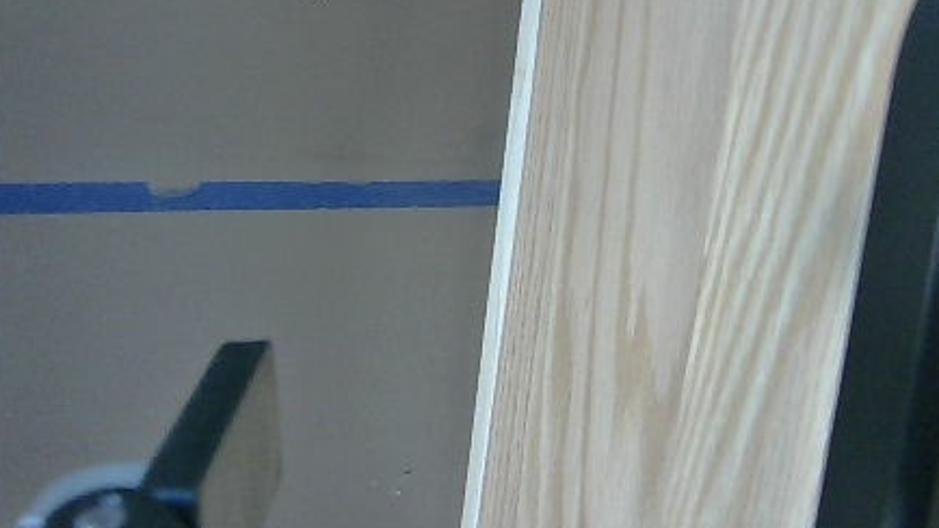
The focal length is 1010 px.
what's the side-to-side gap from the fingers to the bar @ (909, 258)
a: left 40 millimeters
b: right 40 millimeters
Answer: b
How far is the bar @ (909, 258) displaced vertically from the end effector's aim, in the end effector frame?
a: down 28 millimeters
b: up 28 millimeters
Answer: b
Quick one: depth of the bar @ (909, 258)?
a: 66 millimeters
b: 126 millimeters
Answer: b
